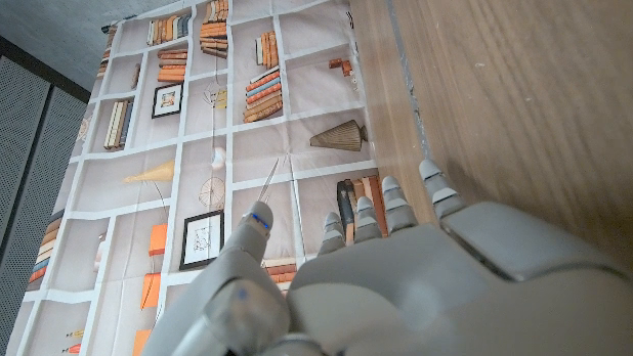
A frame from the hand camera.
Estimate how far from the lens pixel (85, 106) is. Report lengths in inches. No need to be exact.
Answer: From the lens, pixel (85, 106) is about 49 in away.
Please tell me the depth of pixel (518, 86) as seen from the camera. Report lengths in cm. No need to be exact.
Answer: Seen from the camera, pixel (518, 86) lies at a depth of 11 cm.
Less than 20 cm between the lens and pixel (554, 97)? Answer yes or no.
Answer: yes
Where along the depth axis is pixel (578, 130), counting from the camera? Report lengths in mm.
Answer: The z-distance from the camera to pixel (578, 130) is 85 mm.
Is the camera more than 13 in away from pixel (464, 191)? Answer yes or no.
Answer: no
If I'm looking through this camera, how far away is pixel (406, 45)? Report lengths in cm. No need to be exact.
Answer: The camera is separated from pixel (406, 45) by 26 cm.
